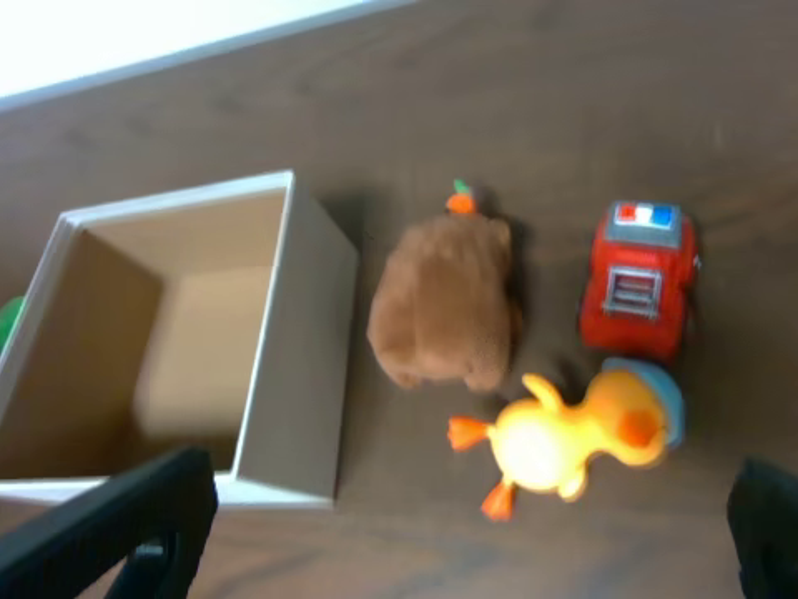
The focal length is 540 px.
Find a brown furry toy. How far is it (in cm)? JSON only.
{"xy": [444, 315], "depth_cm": 30.0}
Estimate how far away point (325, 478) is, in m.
0.333
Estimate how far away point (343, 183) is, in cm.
45.7
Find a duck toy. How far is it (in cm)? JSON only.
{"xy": [547, 435], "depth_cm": 28.2}
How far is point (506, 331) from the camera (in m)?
0.323
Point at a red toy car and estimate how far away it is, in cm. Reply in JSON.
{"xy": [644, 252], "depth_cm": 28.9}
